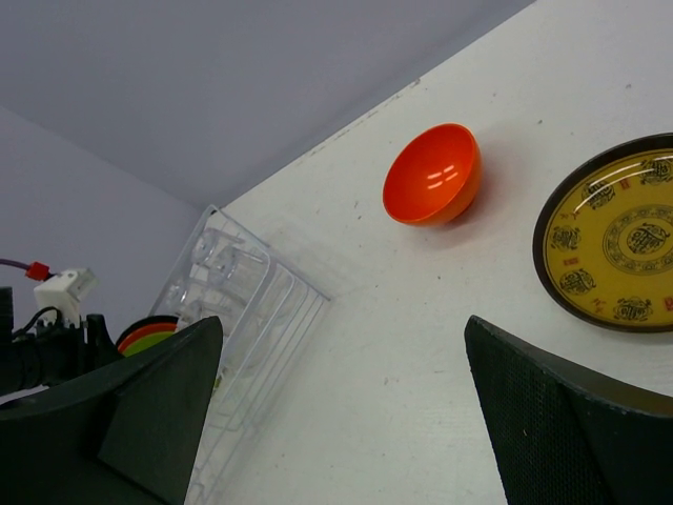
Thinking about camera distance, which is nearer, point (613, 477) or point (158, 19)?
point (613, 477)

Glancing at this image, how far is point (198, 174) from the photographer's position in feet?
3.048

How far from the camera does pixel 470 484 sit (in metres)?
0.315

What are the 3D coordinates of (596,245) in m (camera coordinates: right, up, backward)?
(0.191, 0.010, -0.312)

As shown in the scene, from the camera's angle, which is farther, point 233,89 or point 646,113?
point 233,89

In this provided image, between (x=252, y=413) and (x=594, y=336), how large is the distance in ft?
1.417

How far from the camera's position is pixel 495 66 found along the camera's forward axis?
1.577 feet

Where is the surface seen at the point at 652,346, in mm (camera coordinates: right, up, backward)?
(200, -57, -266)

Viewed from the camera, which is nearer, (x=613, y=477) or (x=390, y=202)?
(x=613, y=477)

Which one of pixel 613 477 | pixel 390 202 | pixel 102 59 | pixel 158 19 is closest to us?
pixel 613 477

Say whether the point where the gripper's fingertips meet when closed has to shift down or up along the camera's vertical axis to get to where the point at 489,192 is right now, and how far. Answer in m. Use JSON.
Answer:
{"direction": "up", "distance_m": 0.085}

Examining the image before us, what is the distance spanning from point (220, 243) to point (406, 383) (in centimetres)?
37.0

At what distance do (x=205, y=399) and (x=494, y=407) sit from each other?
0.289 ft

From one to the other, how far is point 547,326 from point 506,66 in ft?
1.021

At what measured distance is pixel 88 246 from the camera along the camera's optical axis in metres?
0.863

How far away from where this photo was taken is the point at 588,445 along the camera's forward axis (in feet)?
0.240

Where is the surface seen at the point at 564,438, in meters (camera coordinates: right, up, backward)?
(0.044, -0.036, -0.081)

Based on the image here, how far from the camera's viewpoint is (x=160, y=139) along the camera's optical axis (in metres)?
0.834

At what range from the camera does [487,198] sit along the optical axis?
414 mm

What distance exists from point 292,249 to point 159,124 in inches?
15.50

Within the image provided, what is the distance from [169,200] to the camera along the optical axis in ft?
3.314

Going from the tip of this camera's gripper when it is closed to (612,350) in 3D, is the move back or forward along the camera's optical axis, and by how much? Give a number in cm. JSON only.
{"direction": "forward", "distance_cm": 13.2}

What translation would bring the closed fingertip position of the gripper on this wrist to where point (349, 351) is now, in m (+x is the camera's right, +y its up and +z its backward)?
(0.007, -0.087, -0.321)

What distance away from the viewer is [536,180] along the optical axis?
1.248 feet

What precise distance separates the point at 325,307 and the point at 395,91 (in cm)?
35.7

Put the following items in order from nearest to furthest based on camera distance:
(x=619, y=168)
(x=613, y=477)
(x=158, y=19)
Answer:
(x=613, y=477)
(x=619, y=168)
(x=158, y=19)

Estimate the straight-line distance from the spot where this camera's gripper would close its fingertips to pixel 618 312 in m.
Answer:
0.230
